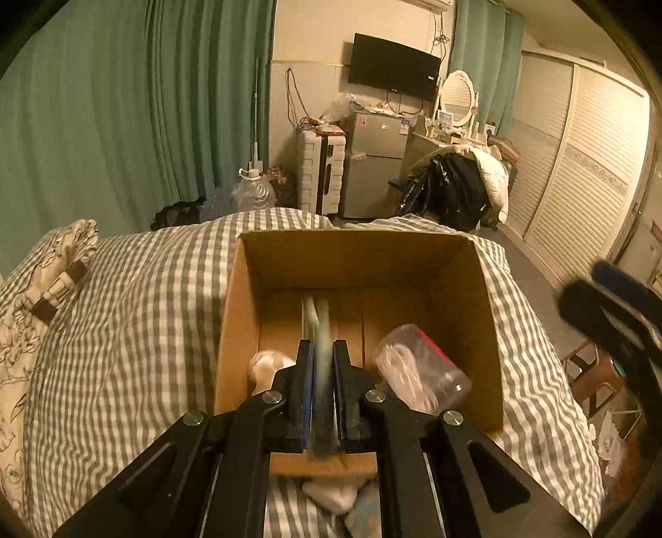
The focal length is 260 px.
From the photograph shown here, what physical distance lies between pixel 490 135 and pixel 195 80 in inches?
98.47

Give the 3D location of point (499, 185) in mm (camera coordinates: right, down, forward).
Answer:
(779, -428, 852)

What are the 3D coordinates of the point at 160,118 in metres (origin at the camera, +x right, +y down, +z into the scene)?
(-1.175, -1.212, 1.299)

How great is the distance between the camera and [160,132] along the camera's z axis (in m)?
1.36

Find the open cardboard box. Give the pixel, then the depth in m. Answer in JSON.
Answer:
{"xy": [248, 315], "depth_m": 0.229}

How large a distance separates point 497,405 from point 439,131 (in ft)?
6.65

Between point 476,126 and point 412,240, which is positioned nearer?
point 412,240

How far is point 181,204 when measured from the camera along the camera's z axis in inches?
69.64

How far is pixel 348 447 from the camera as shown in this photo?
64 mm

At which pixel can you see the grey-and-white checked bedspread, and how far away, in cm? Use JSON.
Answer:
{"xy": [145, 298], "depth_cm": 24.3}

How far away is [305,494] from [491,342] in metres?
0.22

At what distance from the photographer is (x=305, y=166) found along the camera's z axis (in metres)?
1.46

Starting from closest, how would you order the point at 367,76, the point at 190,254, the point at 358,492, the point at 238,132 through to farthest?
the point at 358,492
the point at 190,254
the point at 367,76
the point at 238,132

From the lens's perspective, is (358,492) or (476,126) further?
(476,126)

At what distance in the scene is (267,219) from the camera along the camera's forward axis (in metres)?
0.39

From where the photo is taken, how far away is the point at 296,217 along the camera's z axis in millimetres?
424

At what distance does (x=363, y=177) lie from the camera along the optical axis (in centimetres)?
161.2

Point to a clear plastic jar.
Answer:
(418, 368)

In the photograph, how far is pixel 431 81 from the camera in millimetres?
1382

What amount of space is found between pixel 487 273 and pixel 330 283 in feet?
0.68
